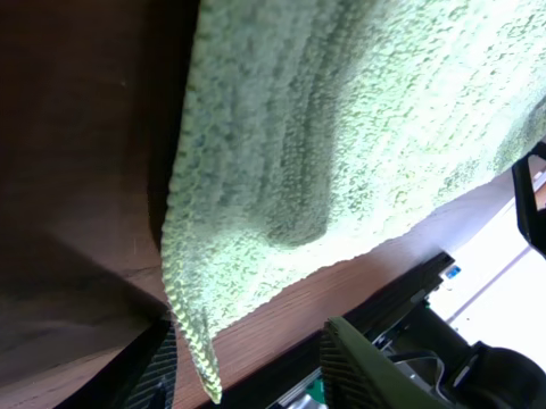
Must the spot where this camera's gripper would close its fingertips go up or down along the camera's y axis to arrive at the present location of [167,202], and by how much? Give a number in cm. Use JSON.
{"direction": "up", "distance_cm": 3.4}

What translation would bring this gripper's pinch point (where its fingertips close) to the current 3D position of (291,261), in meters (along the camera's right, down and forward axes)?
(0.015, -0.016, 0.025)

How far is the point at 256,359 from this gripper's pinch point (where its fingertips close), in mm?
123

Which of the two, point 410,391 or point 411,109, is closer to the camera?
point 410,391

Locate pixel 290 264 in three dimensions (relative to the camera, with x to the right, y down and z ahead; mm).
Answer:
(5, 19, 121)

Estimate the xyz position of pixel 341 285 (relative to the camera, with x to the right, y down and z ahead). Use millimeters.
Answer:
(40, 48, 224)

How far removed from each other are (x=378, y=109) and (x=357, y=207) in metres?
0.040

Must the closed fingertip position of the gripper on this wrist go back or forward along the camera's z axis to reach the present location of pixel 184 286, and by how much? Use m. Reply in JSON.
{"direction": "back", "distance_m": 0.019}

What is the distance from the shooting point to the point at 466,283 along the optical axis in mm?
3557

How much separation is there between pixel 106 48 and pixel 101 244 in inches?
1.29

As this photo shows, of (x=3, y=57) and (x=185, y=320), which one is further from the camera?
(x=185, y=320)

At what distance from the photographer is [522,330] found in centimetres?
318.9

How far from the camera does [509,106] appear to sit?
6.34 inches

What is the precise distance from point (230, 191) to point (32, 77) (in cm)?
3.8

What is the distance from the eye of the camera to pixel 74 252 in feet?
0.183

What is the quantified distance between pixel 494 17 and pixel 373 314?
296mm

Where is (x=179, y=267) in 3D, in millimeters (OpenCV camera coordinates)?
(-18, 12, 70)

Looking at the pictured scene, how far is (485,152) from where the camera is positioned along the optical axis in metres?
0.187

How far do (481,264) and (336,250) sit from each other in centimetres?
387.1

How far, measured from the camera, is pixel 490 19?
98 mm

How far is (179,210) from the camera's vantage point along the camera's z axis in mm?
61

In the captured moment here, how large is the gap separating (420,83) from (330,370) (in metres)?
0.071

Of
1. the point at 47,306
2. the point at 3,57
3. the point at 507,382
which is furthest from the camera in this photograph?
the point at 507,382

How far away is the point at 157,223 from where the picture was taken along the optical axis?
2.58 inches

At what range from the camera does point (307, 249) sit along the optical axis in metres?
0.120

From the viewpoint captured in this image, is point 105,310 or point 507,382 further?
point 507,382

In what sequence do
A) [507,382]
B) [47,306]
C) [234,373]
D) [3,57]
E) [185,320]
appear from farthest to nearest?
[507,382] > [234,373] > [185,320] > [47,306] > [3,57]
